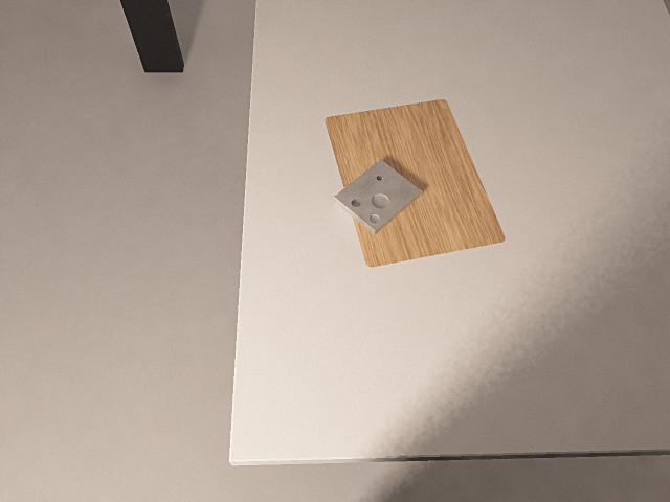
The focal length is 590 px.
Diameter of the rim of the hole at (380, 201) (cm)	2.6cm
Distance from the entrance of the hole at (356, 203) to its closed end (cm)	1.1cm
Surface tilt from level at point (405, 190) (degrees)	0 degrees
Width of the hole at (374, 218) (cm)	1.5cm
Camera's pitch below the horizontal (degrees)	60 degrees
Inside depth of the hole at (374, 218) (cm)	0.4cm
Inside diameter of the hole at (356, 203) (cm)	1.4cm
